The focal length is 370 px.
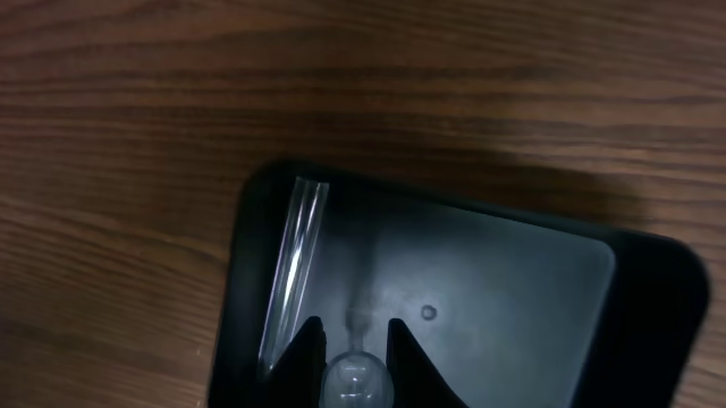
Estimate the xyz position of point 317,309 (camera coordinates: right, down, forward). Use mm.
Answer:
(-21, 55, 192)

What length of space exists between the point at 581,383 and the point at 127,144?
0.879 ft

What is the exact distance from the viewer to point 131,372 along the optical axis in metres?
0.212

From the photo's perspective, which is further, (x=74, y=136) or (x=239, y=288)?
(x=74, y=136)

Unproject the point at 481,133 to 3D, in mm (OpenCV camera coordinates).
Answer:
(61, -35, 179)

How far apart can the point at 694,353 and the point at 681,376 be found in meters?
0.062

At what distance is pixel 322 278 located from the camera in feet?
0.623

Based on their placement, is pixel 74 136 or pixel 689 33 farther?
pixel 74 136

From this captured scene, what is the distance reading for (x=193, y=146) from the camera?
0.194m

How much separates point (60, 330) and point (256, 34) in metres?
0.204

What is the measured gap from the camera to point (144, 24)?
0.190 metres

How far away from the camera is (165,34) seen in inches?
7.46

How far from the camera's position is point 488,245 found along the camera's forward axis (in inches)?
7.29

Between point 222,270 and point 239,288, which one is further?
point 222,270

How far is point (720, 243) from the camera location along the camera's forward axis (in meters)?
0.177

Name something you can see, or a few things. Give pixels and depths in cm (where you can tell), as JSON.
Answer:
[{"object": "tray", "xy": [516, 300], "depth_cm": 18.6}, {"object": "loose tube", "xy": [293, 270], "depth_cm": 18.9}, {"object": "held tube", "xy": [357, 383]}]

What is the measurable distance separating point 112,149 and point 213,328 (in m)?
0.113

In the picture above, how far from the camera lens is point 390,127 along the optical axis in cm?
18.3
